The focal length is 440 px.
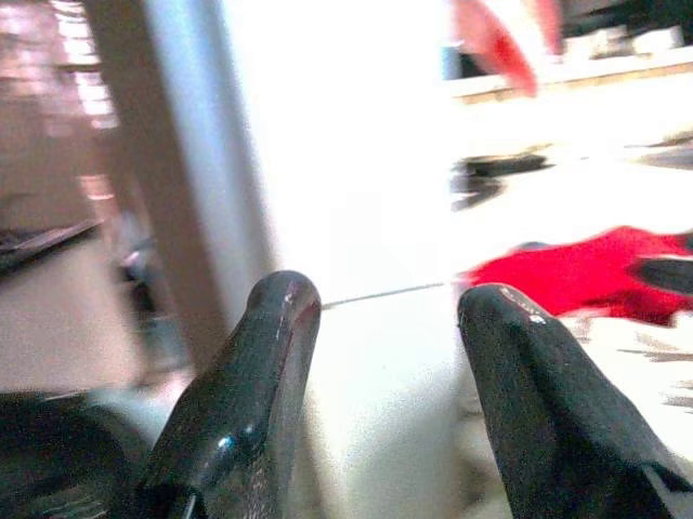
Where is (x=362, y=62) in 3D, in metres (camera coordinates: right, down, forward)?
(0.007, -0.123, 0.276)

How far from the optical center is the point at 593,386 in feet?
0.207

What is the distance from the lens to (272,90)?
0.263 m

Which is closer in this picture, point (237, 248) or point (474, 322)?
point (474, 322)

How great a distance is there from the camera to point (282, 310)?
0.081 meters

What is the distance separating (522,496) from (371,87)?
259mm

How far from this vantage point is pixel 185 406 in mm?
62

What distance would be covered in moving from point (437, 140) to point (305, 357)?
240mm

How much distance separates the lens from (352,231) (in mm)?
305

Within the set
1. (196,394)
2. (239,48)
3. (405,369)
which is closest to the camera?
(196,394)

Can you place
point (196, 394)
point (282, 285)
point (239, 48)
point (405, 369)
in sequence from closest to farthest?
point (196, 394) → point (282, 285) → point (239, 48) → point (405, 369)

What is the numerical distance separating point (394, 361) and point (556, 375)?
0.935ft

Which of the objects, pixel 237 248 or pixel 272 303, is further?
pixel 237 248

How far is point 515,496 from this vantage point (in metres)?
0.075

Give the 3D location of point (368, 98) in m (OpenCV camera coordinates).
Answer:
(0.012, -0.103, 0.284)

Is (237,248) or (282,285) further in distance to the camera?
(237,248)

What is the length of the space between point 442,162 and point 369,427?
215 millimetres

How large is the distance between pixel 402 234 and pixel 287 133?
0.104 m

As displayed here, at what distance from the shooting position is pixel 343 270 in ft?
1.018

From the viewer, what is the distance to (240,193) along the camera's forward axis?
281 millimetres

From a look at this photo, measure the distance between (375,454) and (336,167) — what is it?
239 mm

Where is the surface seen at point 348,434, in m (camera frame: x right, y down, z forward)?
(-0.002, 0.141, 0.354)

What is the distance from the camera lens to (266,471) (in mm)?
61
